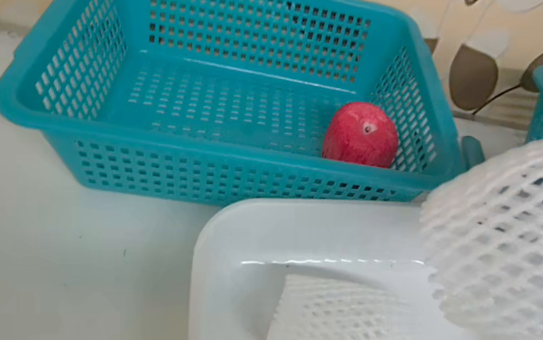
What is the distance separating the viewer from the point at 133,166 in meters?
0.357

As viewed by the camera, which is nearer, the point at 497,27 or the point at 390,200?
the point at 390,200

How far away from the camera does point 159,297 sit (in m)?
0.352

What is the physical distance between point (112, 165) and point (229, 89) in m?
0.193

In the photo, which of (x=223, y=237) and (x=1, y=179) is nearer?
(x=223, y=237)

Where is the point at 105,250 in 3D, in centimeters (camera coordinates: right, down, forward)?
(-12.7, 5.7, 37.0)

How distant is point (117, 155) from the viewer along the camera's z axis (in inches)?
13.60

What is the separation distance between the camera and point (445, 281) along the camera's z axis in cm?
22.7

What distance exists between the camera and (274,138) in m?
0.480

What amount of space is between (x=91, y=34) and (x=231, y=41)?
155mm

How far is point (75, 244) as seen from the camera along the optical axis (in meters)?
0.370

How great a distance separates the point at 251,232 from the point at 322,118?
20.6cm

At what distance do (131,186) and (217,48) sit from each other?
0.686 feet

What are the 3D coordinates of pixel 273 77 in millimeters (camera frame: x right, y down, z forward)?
(6, -109, 547)

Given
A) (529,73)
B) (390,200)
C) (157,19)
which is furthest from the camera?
(529,73)

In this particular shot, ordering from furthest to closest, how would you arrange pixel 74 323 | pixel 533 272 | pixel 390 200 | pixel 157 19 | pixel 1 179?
1. pixel 157 19
2. pixel 1 179
3. pixel 390 200
4. pixel 74 323
5. pixel 533 272

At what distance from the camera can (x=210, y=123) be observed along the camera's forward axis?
1.572 ft

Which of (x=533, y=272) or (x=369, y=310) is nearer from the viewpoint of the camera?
(x=533, y=272)

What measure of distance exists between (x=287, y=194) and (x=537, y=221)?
206mm

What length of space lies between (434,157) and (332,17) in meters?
0.214

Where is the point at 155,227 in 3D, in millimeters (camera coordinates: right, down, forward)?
(-95, 43, 389)

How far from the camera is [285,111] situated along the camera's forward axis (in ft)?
1.686

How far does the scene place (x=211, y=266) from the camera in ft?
1.157
